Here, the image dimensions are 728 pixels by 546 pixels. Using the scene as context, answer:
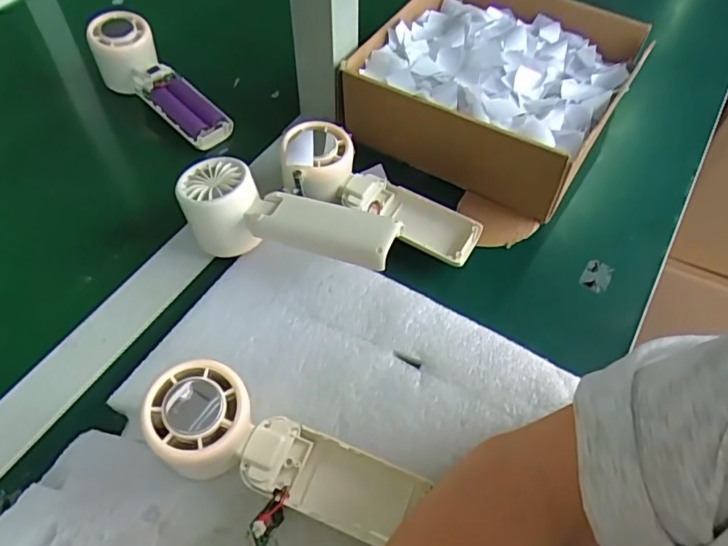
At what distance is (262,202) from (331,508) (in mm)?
210

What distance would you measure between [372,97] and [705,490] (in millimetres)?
336

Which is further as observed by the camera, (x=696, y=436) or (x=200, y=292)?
(x=200, y=292)

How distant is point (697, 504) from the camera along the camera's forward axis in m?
0.217

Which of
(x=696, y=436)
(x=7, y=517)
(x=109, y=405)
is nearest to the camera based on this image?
(x=696, y=436)

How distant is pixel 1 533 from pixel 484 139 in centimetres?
39.4

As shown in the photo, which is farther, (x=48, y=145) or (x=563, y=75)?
(x=48, y=145)

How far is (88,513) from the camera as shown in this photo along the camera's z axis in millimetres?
313

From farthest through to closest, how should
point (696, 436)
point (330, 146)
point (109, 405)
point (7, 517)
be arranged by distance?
point (330, 146) > point (109, 405) > point (7, 517) > point (696, 436)

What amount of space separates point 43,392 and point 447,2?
1.602ft

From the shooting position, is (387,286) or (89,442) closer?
(89,442)

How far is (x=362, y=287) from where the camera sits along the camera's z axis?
1.303 feet

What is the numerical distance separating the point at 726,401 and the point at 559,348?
16.7 cm

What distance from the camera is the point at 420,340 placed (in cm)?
37.8

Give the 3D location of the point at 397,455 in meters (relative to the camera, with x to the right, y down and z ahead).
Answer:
(0.020, 0.109, 0.333)

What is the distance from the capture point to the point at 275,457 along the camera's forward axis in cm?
30.5

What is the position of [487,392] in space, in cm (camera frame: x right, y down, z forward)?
(8.0, 7.7, 35.9)

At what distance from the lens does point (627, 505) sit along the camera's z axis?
0.754 feet

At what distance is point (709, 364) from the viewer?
23.4cm

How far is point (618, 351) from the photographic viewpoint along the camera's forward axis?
1.266ft

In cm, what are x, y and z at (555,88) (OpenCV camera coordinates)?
(16.0, -15.4, 46.3)

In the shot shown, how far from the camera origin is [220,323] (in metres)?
0.383

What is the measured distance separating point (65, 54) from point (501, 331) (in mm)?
667
